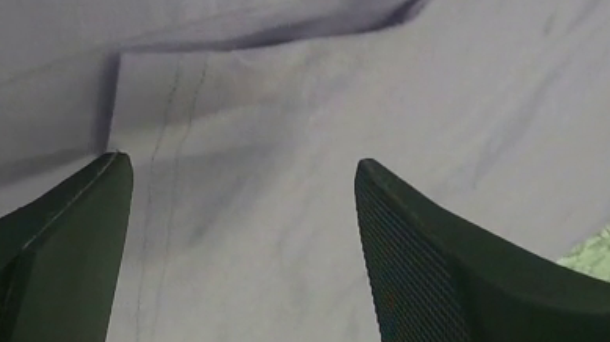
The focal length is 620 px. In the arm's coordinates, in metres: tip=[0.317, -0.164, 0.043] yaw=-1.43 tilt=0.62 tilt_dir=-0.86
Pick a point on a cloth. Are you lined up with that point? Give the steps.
Cloth: at (577, 55)
Where the gripper would land, going straight down: (184, 114)
Offset right in the picture ≈ 0.186 m
Offset up in the picture ≈ -0.030 m (measured in the arm's xy plane; from this camera angle, the point appears above the landing spot)
Picture right, in the arm's axes = (cos(yaw), sin(yaw)) = (cos(-1.43), sin(-1.43)) = (0.140, -0.990)
Picture up, in the arm's axes = (-sin(yaw), cos(yaw)) = (0.990, 0.140)
Move = offset right × picture right + offset up × picture up = 0.186 × (0.140, -0.990) + (-0.030) × (0.990, 0.140) = (-0.004, -0.188) m
Target = tip + move = (0.317, -0.164) + (-0.004, -0.188) = (0.313, -0.352) m
Length of the move = √((-0.004)² + (-0.188)²) = 0.188 m
Lined up (within 0.02 m)? 0.188 ≥ 0.02, so no
